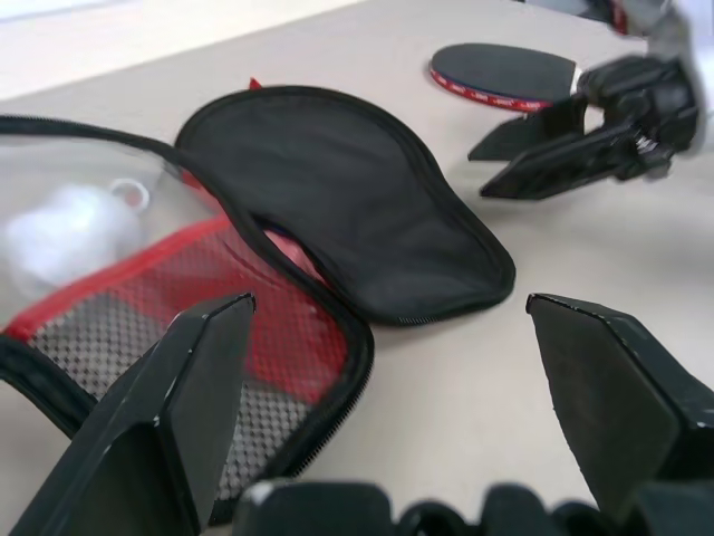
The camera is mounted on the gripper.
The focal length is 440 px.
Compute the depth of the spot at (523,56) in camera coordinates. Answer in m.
0.492m.

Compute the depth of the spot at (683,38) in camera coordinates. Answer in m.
0.205m.

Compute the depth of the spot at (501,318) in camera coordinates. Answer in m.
0.231m.

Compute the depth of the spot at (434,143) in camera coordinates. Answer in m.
0.352m.

